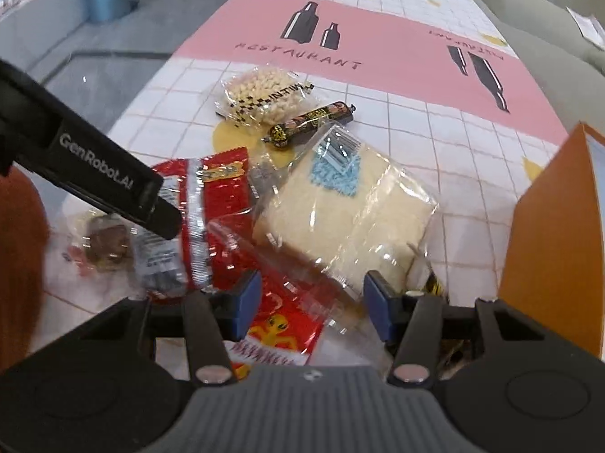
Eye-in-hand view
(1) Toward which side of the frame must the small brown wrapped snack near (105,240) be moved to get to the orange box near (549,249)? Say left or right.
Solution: right
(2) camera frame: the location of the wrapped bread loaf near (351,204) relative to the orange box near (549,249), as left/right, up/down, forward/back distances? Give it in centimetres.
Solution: 13.1 to the left; 3.0 up; 3.9 forward
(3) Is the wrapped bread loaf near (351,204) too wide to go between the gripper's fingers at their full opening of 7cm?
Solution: yes
